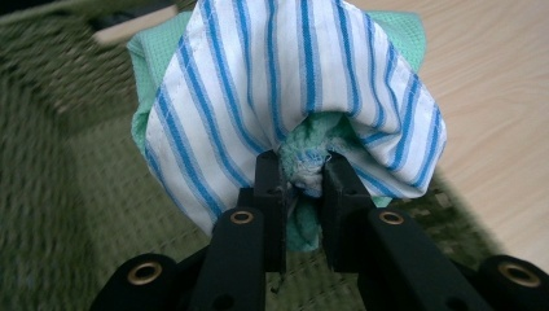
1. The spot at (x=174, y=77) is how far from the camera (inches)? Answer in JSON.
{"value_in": 3.6}
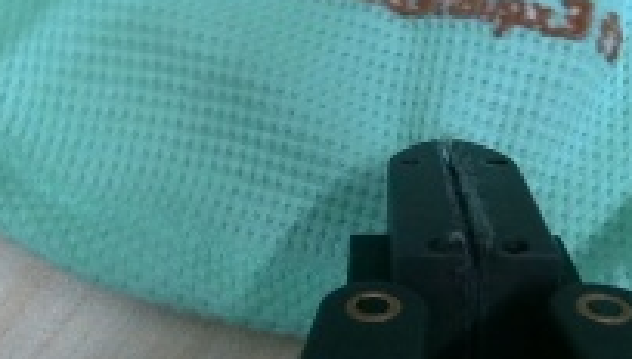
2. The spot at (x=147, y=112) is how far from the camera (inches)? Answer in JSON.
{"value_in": 3.9}
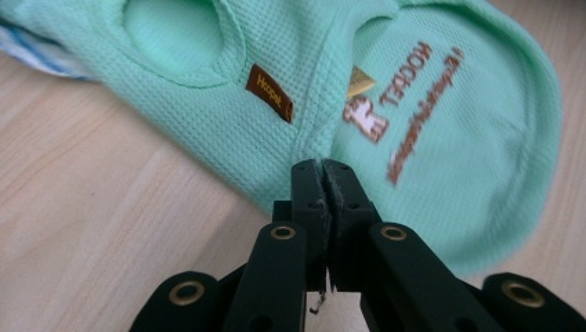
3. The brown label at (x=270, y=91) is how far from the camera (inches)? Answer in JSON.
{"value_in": 4.7}
